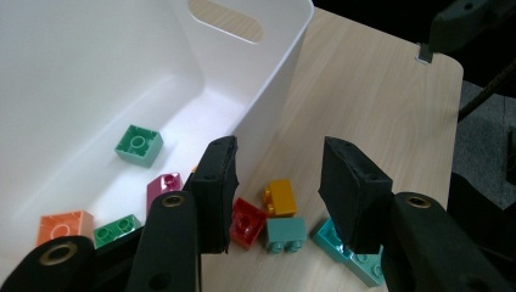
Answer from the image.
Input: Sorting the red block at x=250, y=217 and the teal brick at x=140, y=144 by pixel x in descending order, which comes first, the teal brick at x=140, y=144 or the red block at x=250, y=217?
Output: the red block
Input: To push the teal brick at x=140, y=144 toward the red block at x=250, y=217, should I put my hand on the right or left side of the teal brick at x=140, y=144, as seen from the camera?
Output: left
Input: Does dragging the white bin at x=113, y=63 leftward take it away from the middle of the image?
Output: yes
